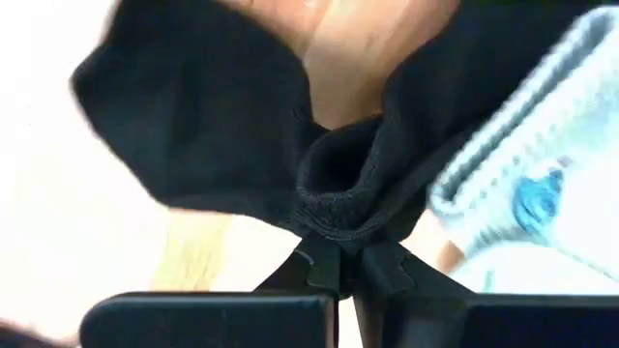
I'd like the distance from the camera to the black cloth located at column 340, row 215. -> 9.5 centimeters
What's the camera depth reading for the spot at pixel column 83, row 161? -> 15.9 centimeters
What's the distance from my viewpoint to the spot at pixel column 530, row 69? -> 11.6 centimeters
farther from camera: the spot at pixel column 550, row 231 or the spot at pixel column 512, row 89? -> the spot at pixel column 550, row 231
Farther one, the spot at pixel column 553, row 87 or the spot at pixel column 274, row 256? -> the spot at pixel column 274, row 256
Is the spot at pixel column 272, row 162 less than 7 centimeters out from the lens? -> no
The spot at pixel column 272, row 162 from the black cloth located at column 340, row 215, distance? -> 5.7 centimeters
